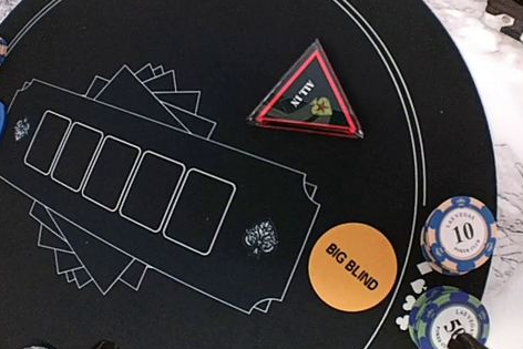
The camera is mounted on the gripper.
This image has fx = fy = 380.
Can you estimate how wide the orange BIG BLIND button located at column 352, row 267 actually is? Reply in plain English.
Best guess: 1.9 inches.
Say the depth of the red-edged triangle located at column 308, row 101. Reply in plain English.
The camera is 8.9 inches from the red-edged triangle located at column 308, row 101.
